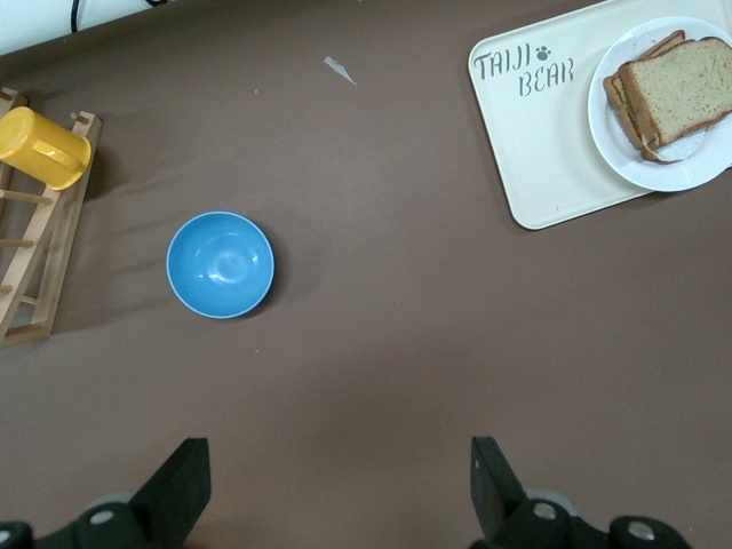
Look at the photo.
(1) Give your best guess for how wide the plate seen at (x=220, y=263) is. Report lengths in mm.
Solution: Close to 134 millimetres.
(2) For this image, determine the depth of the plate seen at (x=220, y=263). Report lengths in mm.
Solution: About 598 millimetres.
